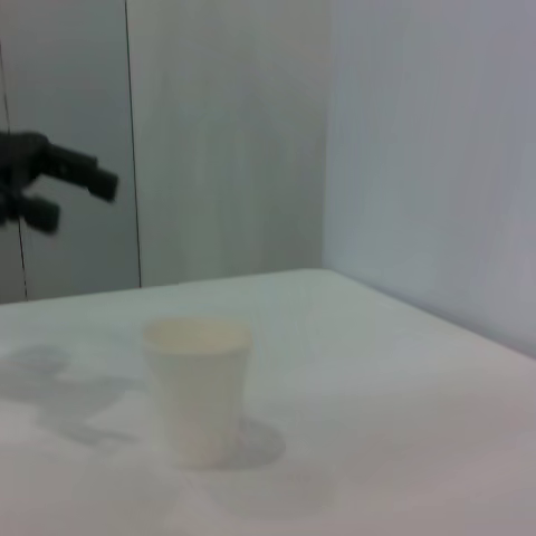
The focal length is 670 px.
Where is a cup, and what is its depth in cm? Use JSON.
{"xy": [197, 388], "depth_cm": 40.5}
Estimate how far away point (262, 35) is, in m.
1.116
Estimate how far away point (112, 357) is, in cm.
60.7
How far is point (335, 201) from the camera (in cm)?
87.6
